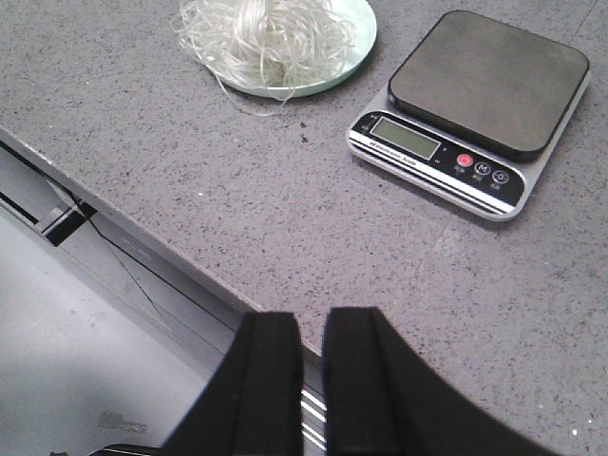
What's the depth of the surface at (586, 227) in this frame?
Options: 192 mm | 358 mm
358 mm
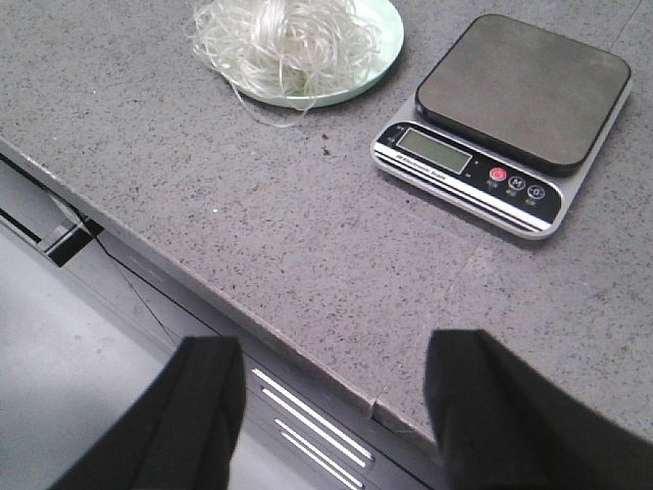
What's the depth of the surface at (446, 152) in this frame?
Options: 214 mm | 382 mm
382 mm
